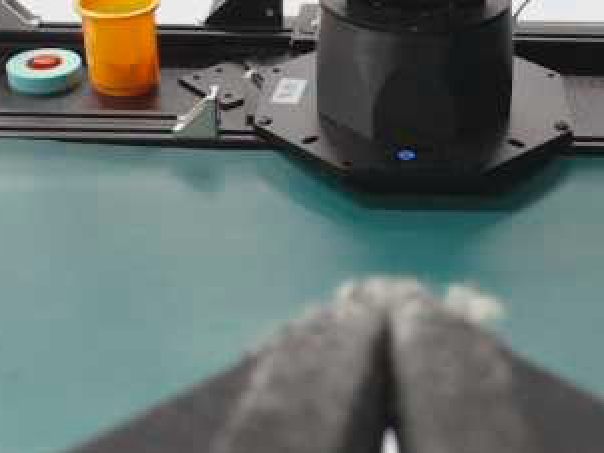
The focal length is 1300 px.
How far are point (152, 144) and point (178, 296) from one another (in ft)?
0.580

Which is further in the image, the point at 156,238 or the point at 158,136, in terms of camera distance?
the point at 158,136

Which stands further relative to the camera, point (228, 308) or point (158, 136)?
point (158, 136)

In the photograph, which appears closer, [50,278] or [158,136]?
[50,278]

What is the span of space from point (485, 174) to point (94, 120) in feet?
0.865

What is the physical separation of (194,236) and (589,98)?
0.311 metres

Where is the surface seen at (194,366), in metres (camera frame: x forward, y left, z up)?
(0.622, 0.051, -0.067)

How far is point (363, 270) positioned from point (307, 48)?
0.287m

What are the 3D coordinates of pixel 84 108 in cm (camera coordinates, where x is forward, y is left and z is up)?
(86.3, 14.1, 7.6)

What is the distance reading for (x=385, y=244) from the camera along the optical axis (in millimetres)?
713

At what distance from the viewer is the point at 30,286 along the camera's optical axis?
0.684 metres

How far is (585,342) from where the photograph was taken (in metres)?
0.630

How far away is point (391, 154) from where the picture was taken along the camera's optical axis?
74.9cm

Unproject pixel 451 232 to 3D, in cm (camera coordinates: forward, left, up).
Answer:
(72.5, -8.4, -0.3)

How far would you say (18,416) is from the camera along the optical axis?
0.593m

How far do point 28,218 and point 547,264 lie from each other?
0.958ft

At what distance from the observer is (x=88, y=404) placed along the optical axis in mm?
599

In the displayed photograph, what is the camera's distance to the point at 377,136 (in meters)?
0.755

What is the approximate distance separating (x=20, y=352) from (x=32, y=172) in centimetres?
18.7

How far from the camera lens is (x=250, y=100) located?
853mm

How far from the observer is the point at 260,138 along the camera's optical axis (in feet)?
2.645
